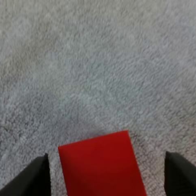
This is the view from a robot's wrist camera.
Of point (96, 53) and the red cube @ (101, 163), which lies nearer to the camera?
The red cube @ (101, 163).
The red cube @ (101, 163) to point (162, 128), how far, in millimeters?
71 mm.
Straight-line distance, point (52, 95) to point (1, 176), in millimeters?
58 mm.
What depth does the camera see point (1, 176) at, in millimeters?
147 mm.
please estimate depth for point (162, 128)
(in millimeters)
163 mm.
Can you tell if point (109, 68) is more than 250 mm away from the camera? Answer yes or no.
No.
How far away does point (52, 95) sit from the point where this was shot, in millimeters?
163 mm.
